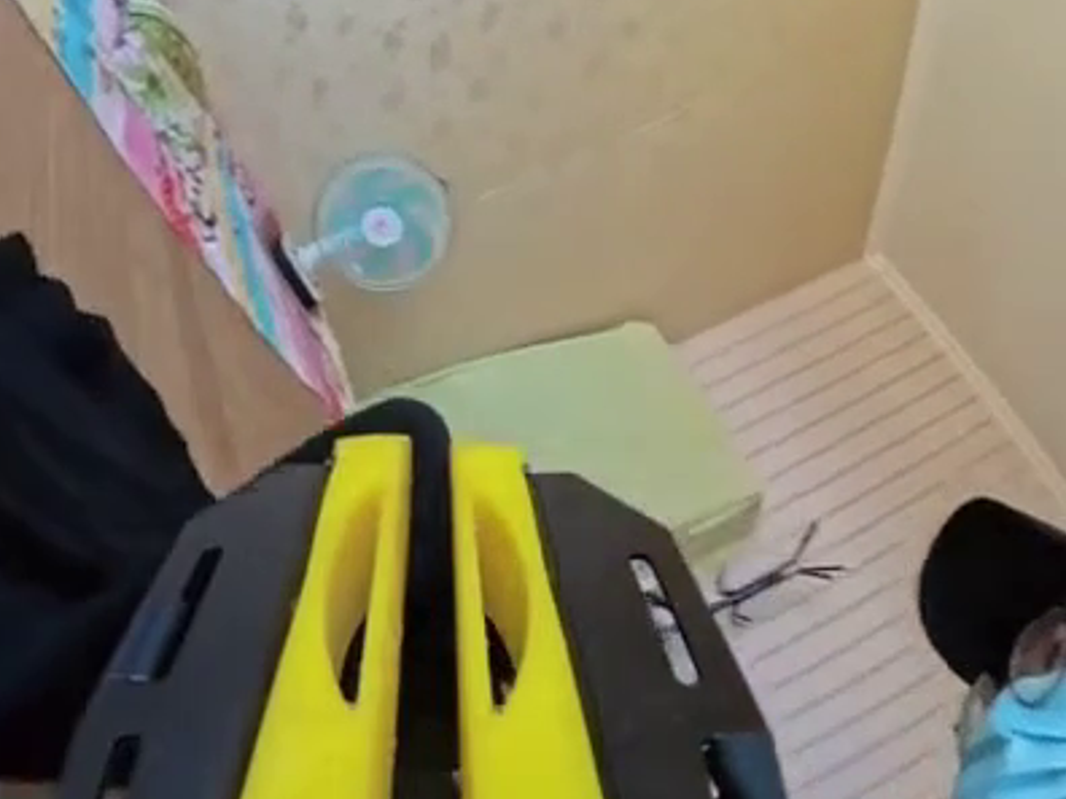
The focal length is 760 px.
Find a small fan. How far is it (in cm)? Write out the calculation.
Pixel: (380, 219)
Endpoints: (355, 285), (409, 159)
Size in the image = √((409 - 355)² + (285 - 159)²) = 137 px
True size ≈ 35.9 cm
Distance from the camera = focal length × true size / size in the image = 760 × 35.9 / 137 = 199.2 cm
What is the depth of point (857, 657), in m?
2.693
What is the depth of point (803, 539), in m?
2.909
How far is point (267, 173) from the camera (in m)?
1.989
